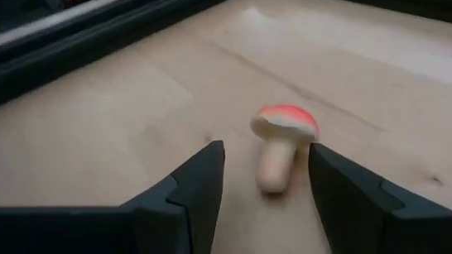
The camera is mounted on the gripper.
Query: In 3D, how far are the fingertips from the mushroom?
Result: 0.015 m.
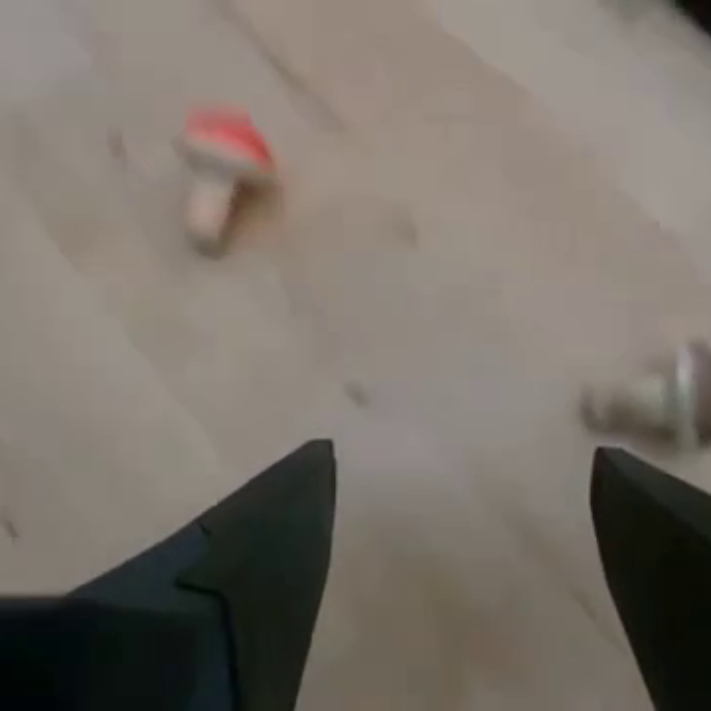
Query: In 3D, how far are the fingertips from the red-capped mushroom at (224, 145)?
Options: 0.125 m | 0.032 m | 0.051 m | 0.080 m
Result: 0.125 m
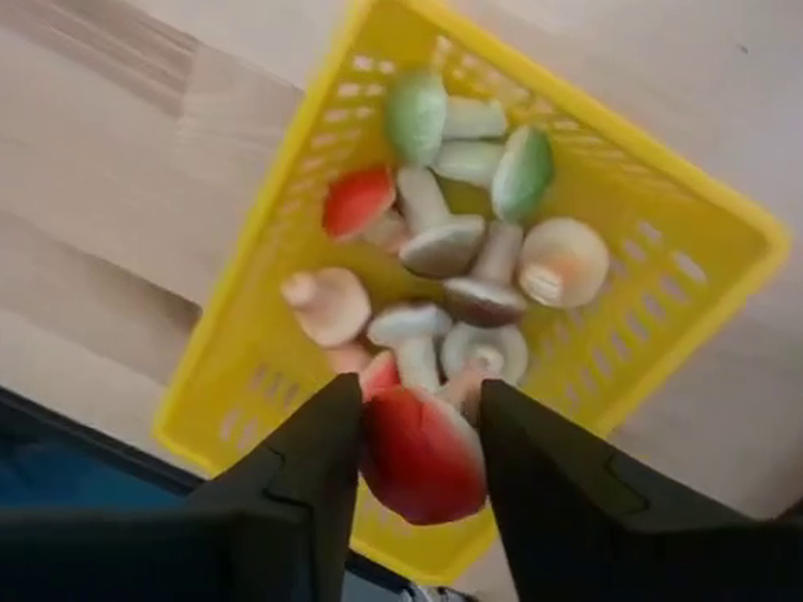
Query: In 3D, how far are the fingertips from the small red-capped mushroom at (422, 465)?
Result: 0.023 m.
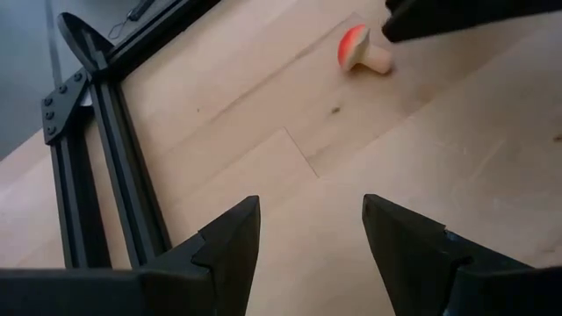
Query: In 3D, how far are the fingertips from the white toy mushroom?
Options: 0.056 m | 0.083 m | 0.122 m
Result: 0.122 m
